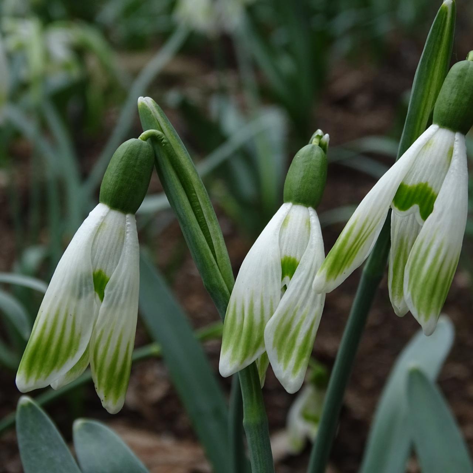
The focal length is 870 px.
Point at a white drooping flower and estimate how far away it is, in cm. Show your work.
Location: (94, 291)
Opposite edges: (69, 381), (137, 139)
Span in the image = sqrt((137 - 69)^2 + (381 - 139)^2) = 251 px
Real span ≈ 3.2 cm
Depth = focal length * real span / span in the image = 870 * 3.2 / 251 = 11.1 cm
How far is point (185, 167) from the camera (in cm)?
12.0
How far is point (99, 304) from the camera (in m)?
0.113
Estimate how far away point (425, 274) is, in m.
0.105
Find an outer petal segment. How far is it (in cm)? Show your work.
Location: (438, 245)
Opposite edges: (424, 331), (463, 136)
Span in the image = sqrt((463 - 424)^2 + (331 - 136)^2) = 199 px
Real span ≈ 2.4 cm
Depth = focal length * real span / span in the image = 870 * 2.4 / 199 = 10.5 cm
